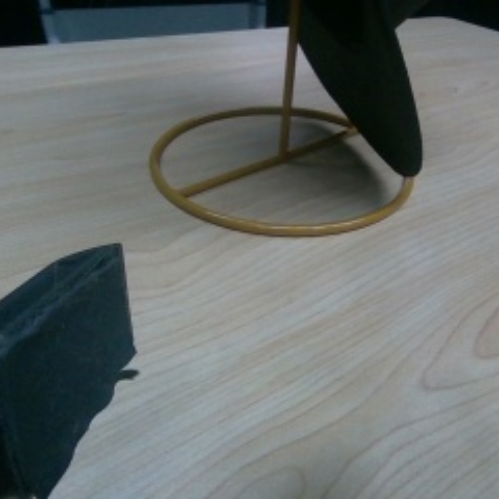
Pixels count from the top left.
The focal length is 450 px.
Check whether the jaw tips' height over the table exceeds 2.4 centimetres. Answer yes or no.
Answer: yes
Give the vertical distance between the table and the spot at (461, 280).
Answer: It's 0.0 centimetres up.
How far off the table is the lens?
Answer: It's 13.3 centimetres up.
